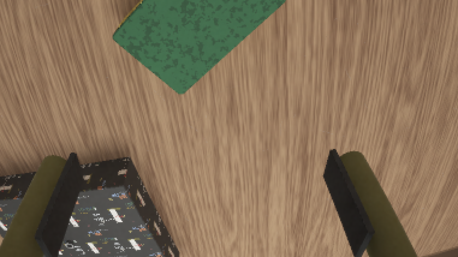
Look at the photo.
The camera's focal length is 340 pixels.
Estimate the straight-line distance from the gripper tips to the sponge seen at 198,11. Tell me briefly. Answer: 0.147 meters in a straight line.
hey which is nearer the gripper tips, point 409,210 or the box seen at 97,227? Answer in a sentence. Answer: The box seen at 97,227, it's closer.
